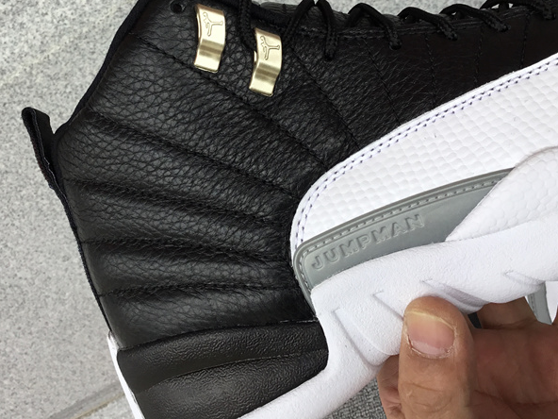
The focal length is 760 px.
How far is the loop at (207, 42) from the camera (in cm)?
28.2
